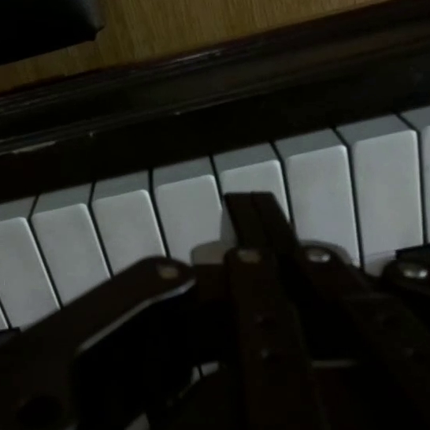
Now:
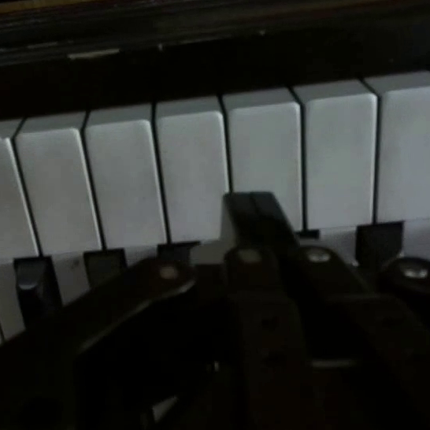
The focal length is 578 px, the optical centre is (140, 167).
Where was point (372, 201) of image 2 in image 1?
hidden
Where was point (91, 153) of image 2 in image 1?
[40, 237]
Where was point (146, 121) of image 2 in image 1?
[83, 204]
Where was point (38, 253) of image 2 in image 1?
[8, 326]
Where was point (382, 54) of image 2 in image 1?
[287, 120]
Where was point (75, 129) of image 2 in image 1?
[23, 218]
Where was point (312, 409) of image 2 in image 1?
on the gripper
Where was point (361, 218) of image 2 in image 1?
hidden
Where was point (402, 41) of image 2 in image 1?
[302, 106]
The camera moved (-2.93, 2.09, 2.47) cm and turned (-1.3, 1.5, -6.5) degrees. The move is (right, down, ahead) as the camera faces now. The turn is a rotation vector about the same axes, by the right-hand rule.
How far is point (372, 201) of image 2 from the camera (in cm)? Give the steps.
Same point in image 1: hidden, so can't triangulate
Depth ≈ 19.6 cm
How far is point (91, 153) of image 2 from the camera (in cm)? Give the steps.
Same point in image 1: (40, 237)
Lens distortion: small
Without the rotation = (40, 237) rotated by (1.3, -1.5, 6.5) degrees = (18, 211)
Parallax in x = 18 - 91 = -73 px
Pixels from centre = 18 - 140 = -122 px
Depth = (focal length * move right - pixels from centre * move ahead) / parallax = (578 * (-2.93) - (-122) * 2.47) / (-73) = (-1693.54 - (-301.34)) / (-73) = -1392.2 / (-73) = 19.1 cm
